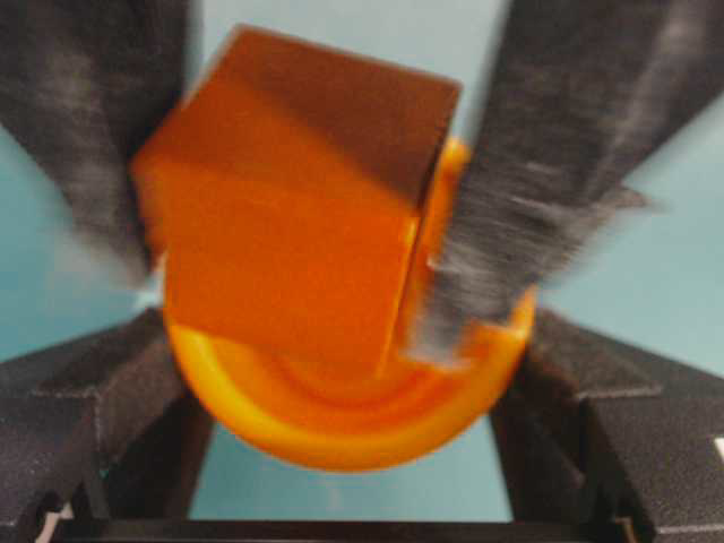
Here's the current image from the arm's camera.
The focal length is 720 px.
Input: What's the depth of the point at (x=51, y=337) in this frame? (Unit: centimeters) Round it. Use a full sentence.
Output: From where the picture was taken, the point at (x=51, y=337) is about 19 centimeters away.
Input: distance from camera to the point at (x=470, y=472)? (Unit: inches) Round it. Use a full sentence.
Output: The z-distance from the camera to the point at (x=470, y=472) is 8 inches.
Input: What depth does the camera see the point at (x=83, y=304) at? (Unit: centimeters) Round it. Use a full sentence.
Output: In camera coordinates, the point at (x=83, y=304) has a depth of 19 centimeters.
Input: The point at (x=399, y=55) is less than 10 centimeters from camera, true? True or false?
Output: False
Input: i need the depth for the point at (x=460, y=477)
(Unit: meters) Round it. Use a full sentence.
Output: The point at (x=460, y=477) appears at a camera distance of 0.19 meters.
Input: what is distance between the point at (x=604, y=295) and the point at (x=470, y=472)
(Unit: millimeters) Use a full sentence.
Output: The vector from the point at (x=604, y=295) to the point at (x=470, y=472) has a length of 60 millimeters.
